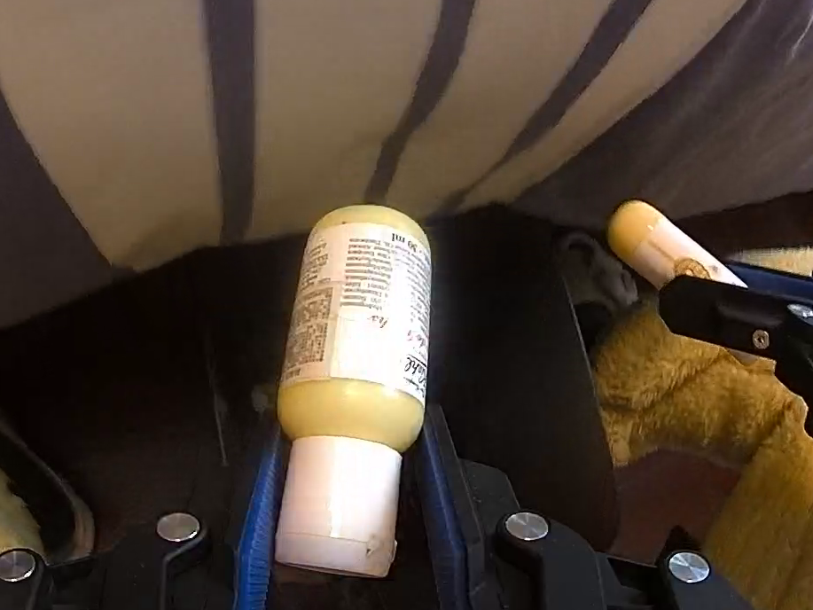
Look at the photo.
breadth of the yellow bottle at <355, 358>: 29 millimetres.
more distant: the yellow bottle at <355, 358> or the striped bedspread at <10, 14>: The yellow bottle.
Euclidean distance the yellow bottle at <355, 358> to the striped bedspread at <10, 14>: 92 millimetres.
